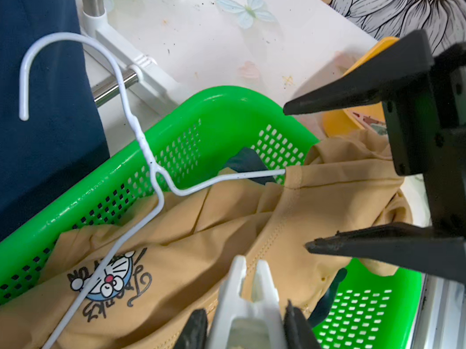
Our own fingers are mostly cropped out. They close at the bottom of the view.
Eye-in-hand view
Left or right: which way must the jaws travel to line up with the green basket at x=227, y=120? left
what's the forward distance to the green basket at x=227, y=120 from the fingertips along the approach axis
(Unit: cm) 24.7 cm
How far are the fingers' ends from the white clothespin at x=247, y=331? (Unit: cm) 0.9 cm
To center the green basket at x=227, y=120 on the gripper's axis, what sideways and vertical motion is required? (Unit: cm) left: 2.4 cm; down: 2.4 cm
